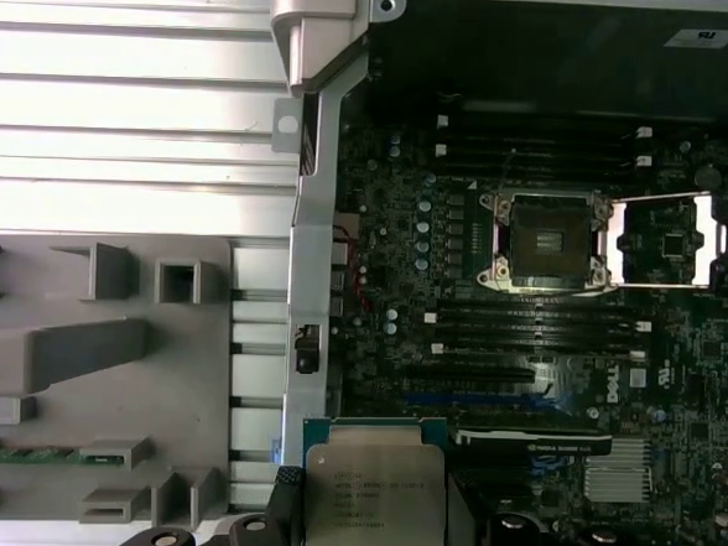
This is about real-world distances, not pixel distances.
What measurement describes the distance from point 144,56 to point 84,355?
23.4 cm

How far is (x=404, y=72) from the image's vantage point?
297 millimetres

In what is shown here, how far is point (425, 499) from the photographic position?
0.464 ft

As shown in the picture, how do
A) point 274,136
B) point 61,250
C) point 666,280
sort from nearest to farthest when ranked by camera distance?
point 274,136
point 61,250
point 666,280

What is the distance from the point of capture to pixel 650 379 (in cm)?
35.0

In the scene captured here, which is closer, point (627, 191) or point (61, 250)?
point (61, 250)

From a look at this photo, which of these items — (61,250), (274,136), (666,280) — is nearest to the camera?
(274,136)

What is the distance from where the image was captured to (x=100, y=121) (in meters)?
0.369

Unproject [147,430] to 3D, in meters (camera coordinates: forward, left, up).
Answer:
(0.353, 0.158, -0.115)

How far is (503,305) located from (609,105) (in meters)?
0.155

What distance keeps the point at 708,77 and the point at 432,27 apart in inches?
7.01

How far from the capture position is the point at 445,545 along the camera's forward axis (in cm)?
14.3

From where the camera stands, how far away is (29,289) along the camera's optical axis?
1.166ft

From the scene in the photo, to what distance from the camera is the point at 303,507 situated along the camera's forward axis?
14.0 centimetres

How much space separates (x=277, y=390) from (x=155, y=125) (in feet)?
0.723

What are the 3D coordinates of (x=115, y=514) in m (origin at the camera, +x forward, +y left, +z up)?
(0.330, 0.171, -0.167)

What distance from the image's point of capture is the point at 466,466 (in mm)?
341

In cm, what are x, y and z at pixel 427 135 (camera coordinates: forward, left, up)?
(34.8, -4.5, 9.7)

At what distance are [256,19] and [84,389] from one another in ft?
1.003

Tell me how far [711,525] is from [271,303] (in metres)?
0.355

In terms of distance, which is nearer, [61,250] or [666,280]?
[61,250]

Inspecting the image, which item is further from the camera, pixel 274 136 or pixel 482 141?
pixel 482 141

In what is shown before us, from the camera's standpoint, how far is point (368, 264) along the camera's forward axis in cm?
34.8
